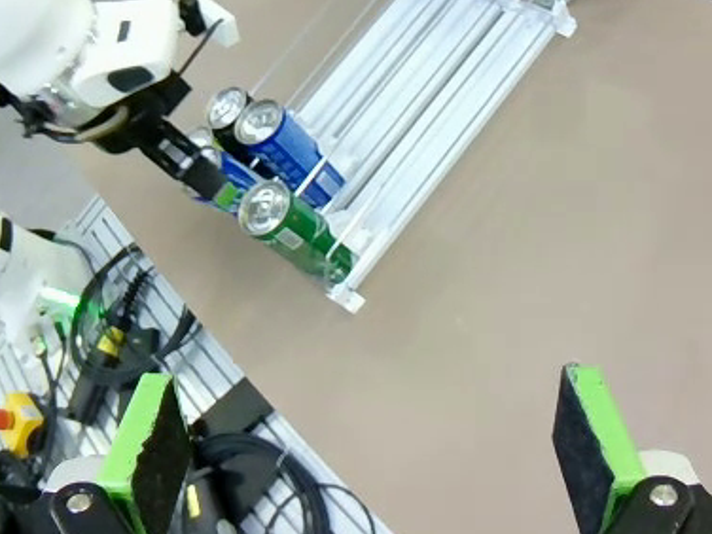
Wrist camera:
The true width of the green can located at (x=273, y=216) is 4.8 centimetres.
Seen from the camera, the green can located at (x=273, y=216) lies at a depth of 57.5 centimetres.
